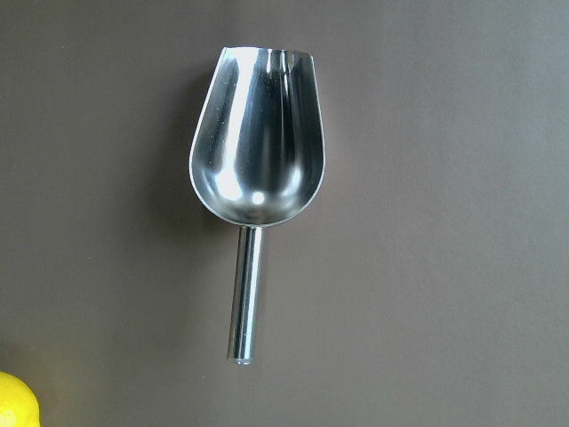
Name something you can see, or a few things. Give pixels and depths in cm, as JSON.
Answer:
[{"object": "scoop", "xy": [259, 168], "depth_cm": 29.6}]

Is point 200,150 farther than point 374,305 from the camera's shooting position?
No

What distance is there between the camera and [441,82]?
0.33 m

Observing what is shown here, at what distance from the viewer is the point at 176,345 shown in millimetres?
339

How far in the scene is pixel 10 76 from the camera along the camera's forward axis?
1.115 feet

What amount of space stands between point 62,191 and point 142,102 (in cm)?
9.9

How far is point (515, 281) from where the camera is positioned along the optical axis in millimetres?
328

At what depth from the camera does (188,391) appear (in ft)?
1.11

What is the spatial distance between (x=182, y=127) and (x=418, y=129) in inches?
7.48

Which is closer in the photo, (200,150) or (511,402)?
(200,150)

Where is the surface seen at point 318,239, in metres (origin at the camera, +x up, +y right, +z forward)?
(-0.022, 0.027, 0.333)

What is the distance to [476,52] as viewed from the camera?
325 millimetres

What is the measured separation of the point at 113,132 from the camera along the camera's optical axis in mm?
338

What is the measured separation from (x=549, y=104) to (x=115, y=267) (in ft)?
1.23

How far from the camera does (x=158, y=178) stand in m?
0.34

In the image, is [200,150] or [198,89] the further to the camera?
[198,89]

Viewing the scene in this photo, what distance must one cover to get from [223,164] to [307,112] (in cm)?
7.0

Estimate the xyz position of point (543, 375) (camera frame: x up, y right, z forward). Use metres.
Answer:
(-0.131, 0.207, 0.329)
